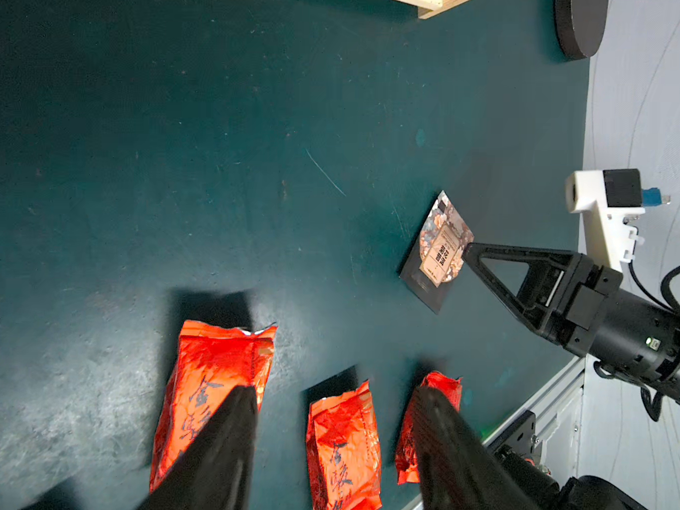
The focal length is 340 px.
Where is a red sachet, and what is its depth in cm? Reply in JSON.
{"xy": [340, 434], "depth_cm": 24.6}
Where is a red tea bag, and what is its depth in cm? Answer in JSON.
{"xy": [407, 471], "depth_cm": 29.7}
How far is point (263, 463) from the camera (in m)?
0.23
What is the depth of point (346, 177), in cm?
25.0
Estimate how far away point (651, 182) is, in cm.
49.3
